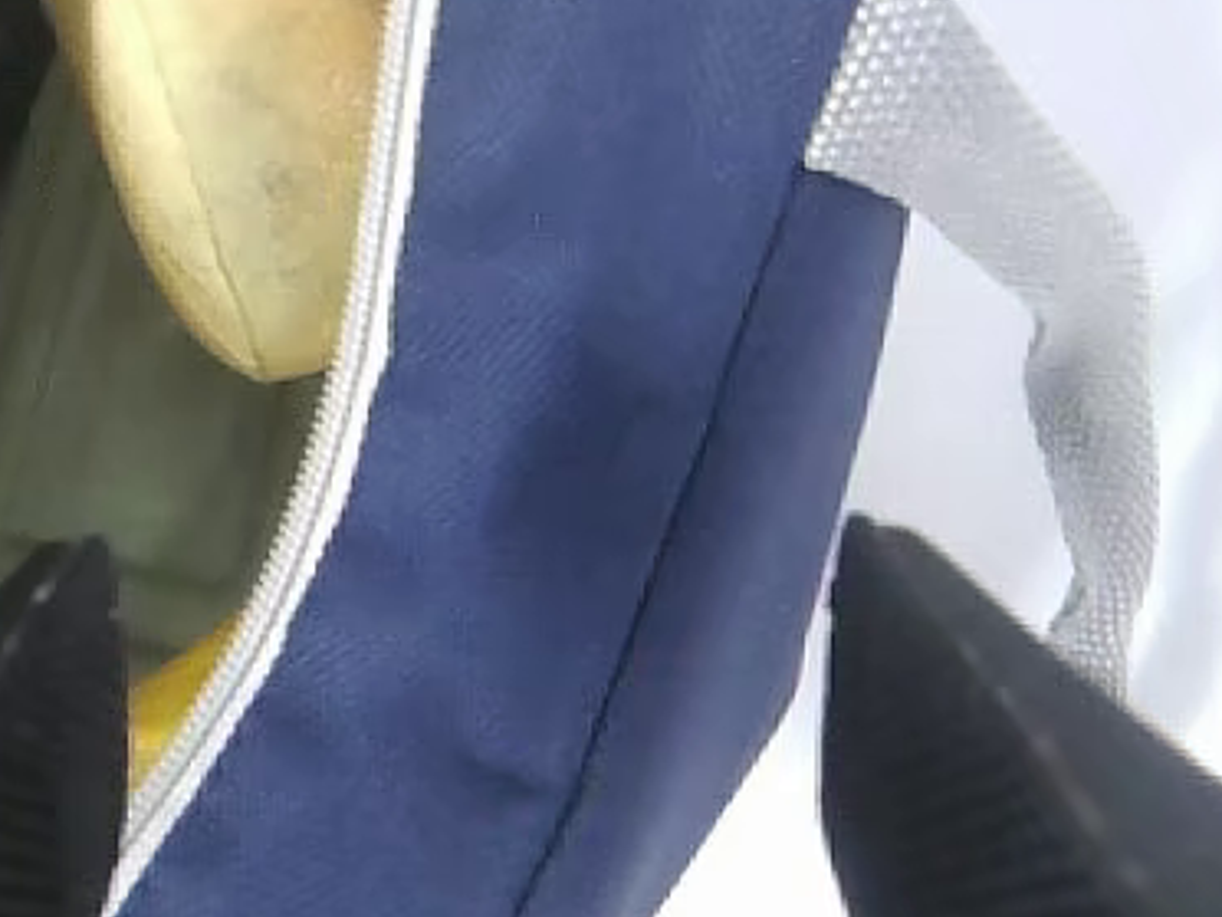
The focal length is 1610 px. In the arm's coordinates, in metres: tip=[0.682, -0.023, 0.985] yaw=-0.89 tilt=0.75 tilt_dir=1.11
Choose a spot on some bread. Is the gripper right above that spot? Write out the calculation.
Bread: at (228, 73)
Going straight down, the gripper lands at: (623, 662)
Error right in the image ≈ -0.056 m
Error up in the image ≈ 0.079 m
Image right, in the arm's axes = (cos(yaw), sin(yaw)) = (cos(-0.89), sin(-0.89)) = (0.629, -0.777)
Image up, in the arm's axes = (-sin(yaw), cos(yaw)) = (0.777, 0.629)
Move = error right × image right + error up × image up = -0.056 × (0.629, -0.777) + 0.079 × (0.777, 0.629) = (0.026, 0.093) m
Goal = tip + move = (0.682, -0.023) + (0.026, 0.093) = (0.708, 0.070) m
Length of the move = √(0.026² + 0.093²) = 0.097 m
Lined up (within 0.02 m)? 0.097 ≥ 0.02, so no
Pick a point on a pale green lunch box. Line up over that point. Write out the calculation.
Pale green lunch box: at (100, 405)
Going straight down, the gripper lands at: (623, 662)
Error right in the image ≈ -0.121 m
Error up in the image ≈ 0.051 m
Image right, in the arm's axes = (cos(yaw), sin(yaw)) = (cos(-0.89), sin(-0.89)) = (0.629, -0.777)
Image up, in the arm's axes = (-sin(yaw), cos(yaw)) = (0.777, 0.629)
Move = error right × image right + error up × image up = -0.121 × (0.629, -0.777) + 0.051 × (0.777, 0.629) = (-0.036, 0.126) m
Goal = tip + move = (0.682, -0.023) + (-0.036, 0.126) = (0.646, 0.103) m
Length of the move = √((-0.036)² + 0.126²) = 0.131 m
Already lined up (within 0.02 m)? 0.131 ≥ 0.02, so no
